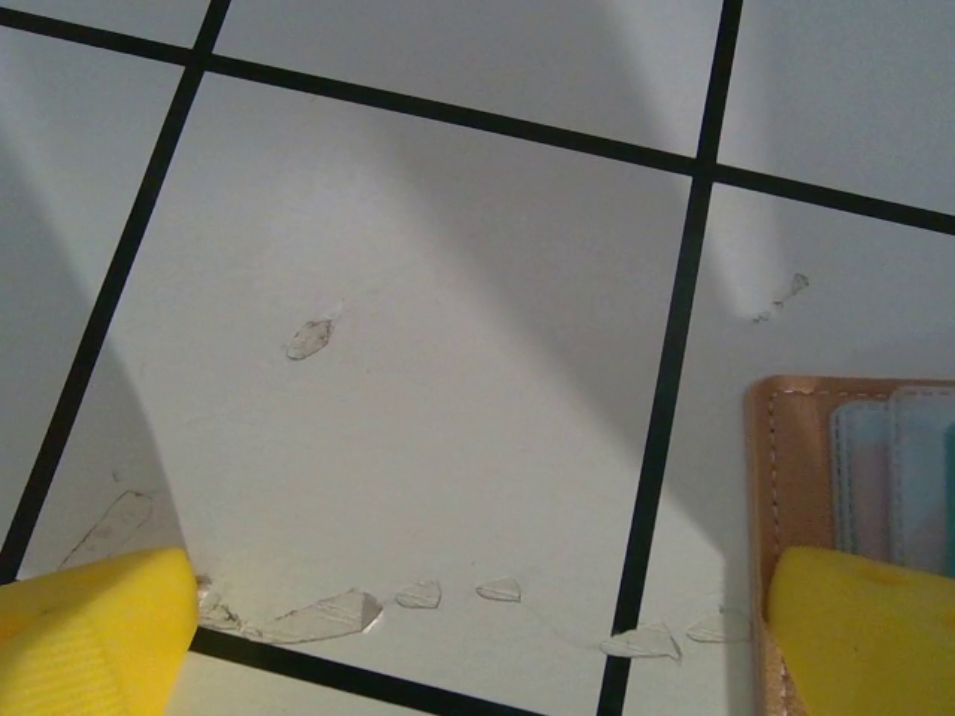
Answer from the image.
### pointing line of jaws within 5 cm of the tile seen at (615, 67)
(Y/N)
N

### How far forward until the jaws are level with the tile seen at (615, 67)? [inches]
2.3 in

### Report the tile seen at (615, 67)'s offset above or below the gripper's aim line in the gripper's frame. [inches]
up 2.9 in

